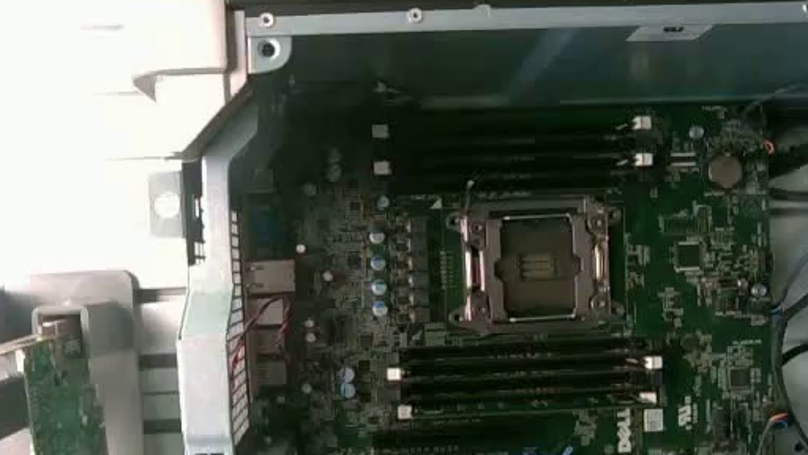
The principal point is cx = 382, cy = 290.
Q: Estimate the camera-relative 3D coordinates of the CPU socket. Units: centimetres. Axes: x right, y down, z forward.
A: 8.9, -2.2, 36.0
